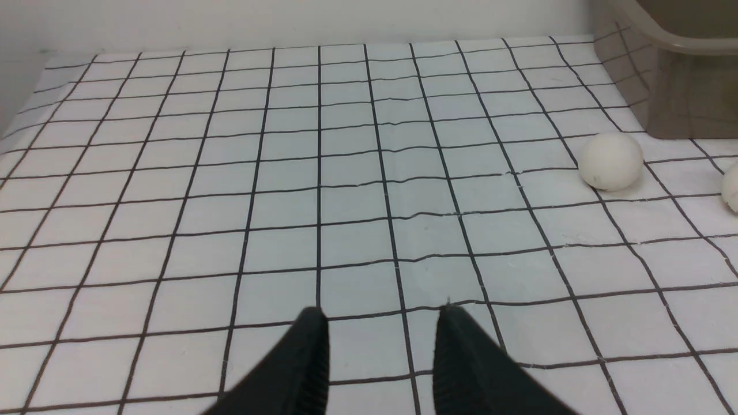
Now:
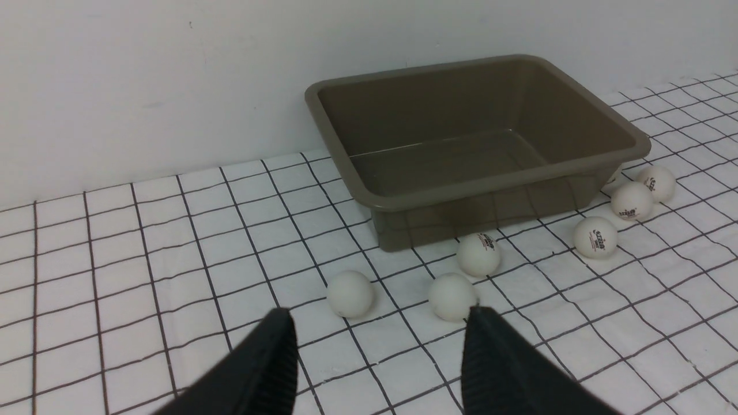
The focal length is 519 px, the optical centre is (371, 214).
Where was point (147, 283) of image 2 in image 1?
[371, 125]
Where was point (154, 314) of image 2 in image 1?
[375, 151]
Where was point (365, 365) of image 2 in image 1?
[622, 242]
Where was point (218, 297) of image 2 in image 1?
[442, 148]
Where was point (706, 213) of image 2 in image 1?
out of view
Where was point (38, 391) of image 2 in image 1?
[257, 190]
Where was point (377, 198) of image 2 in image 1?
[674, 37]
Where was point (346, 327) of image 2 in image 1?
[597, 200]
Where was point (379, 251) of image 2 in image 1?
[644, 135]
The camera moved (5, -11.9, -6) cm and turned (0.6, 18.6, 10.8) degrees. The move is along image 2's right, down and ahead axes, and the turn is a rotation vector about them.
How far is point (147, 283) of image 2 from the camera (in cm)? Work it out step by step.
Match in image 1: (371, 125)
Lens distortion: small
Corrected for the turn = (371, 125) rotated by (-0.6, -18.6, -10.8) degrees = (180, 144)
Shift in y = 144 − 283 = -139 px
Pixels from centre = 144 − 214 = -70 px
Depth = (focal length × move down − pixels from centre × move ahead) / shift = (519 × (-11.9) − (-70) × (-6)) / (-139) = (-6176.1 − 420) / (-139) = -6596.1 / (-139) = 47.5 cm
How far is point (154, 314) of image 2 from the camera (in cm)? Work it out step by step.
Match in image 1: (375, 151)
Lens distortion: small
Corrected for the turn = (375, 151) rotated by (-0.6, -18.6, -10.8) degrees = (190, 170)
Shift in y = 170 − 314 = -144 px
Pixels from centre = 170 − 214 = -44 px
Depth = (focal length × move down − pixels from centre × move ahead) / shift = (519 × (-11.9) − (-44) × (-6)) / (-144) = (-6176.1 − 264) / (-144) = -6440.1 / (-144) = 44.7 cm
